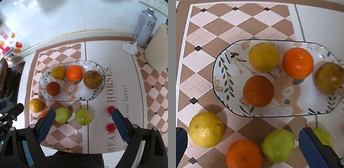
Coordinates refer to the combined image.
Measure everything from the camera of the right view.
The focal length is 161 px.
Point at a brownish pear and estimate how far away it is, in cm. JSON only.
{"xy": [329, 77], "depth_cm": 26.4}
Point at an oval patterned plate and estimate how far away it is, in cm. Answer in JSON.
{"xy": [225, 68], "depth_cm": 32.0}
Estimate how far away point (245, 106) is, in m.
0.300
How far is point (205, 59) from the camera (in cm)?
34.2
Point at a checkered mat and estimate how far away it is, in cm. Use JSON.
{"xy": [215, 37], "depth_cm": 36.0}
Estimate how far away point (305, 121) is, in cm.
30.4
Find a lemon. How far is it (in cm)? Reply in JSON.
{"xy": [206, 129], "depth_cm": 24.4}
